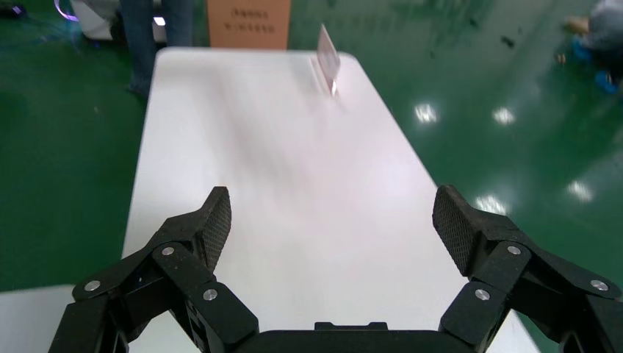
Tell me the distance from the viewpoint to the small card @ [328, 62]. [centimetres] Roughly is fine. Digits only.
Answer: 82
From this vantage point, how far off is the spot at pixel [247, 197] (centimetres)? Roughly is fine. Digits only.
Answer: 58
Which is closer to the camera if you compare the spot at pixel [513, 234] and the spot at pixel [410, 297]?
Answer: spot at pixel [513, 234]
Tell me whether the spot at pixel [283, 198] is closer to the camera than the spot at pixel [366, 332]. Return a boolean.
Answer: False
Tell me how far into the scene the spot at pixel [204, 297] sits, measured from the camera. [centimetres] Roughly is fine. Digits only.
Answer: 8
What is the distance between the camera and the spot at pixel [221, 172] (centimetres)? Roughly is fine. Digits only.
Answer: 62
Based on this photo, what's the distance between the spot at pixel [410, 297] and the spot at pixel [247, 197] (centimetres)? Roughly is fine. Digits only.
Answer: 32
